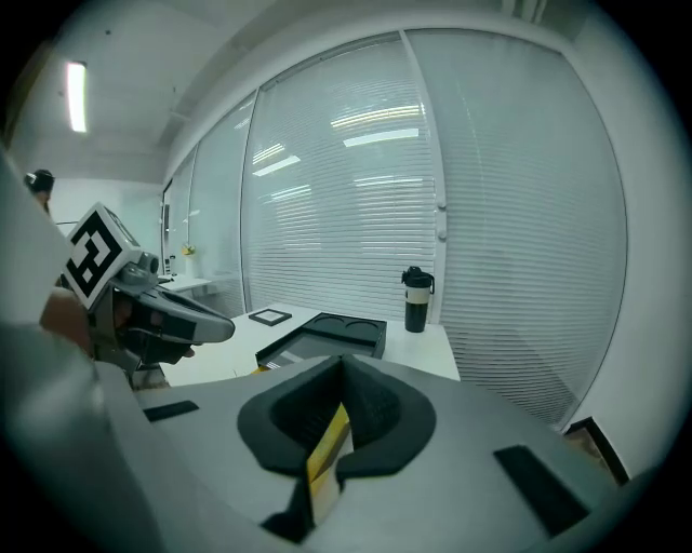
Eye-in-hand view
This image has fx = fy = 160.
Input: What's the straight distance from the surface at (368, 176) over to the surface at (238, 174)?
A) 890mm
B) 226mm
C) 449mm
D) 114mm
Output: A) 890mm
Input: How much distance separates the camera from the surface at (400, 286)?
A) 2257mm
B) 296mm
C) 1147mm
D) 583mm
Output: D) 583mm
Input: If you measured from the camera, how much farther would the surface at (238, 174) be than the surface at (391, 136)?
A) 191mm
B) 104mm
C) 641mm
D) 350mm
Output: D) 350mm
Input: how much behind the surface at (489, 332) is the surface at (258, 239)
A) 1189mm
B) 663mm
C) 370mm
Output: C) 370mm
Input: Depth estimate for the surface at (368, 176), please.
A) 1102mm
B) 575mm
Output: B) 575mm
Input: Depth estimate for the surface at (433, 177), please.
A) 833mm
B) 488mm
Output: B) 488mm
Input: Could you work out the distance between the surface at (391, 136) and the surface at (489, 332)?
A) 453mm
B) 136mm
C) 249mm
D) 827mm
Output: D) 827mm
